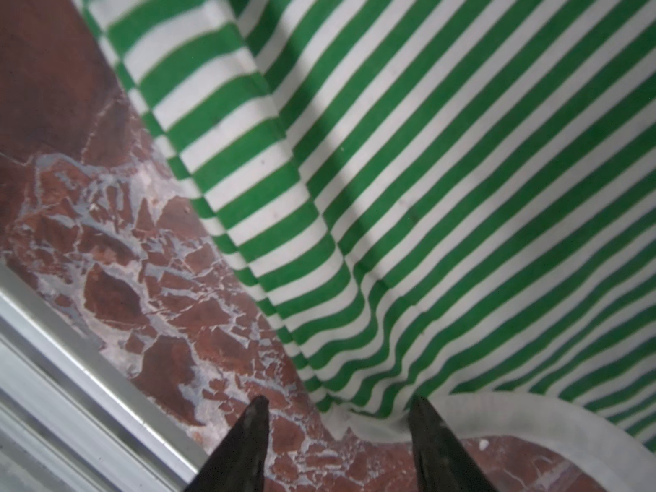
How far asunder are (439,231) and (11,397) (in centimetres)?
18.7

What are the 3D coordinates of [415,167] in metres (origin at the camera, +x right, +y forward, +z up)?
(0.026, 0.084, 0.022)

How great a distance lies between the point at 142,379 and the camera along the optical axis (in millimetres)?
117

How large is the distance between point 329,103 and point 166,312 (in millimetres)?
91

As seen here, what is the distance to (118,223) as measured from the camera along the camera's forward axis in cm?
10.1

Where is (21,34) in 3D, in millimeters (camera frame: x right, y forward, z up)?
(-93, 89, 60)

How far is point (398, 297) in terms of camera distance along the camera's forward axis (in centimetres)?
9.5

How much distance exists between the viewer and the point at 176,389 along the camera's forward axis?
0.384 ft

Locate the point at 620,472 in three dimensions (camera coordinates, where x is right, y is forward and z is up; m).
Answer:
(0.110, 0.102, -0.079)

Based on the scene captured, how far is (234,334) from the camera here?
10.8 centimetres

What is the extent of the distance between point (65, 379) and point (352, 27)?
0.164m

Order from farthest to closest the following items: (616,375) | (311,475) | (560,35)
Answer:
(311,475) → (616,375) → (560,35)

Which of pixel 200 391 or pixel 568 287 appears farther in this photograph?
pixel 200 391

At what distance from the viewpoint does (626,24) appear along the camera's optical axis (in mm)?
71

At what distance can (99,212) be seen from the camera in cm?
10.1

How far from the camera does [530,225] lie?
8.6cm

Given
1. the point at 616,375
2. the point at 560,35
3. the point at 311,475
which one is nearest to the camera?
the point at 560,35

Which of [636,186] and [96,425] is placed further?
[96,425]

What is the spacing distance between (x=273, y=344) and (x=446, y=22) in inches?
4.31

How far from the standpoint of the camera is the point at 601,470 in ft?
0.338

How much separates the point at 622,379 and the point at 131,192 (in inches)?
7.05

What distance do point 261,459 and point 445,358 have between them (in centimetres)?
6.6

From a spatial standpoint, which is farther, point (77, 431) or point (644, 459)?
point (77, 431)
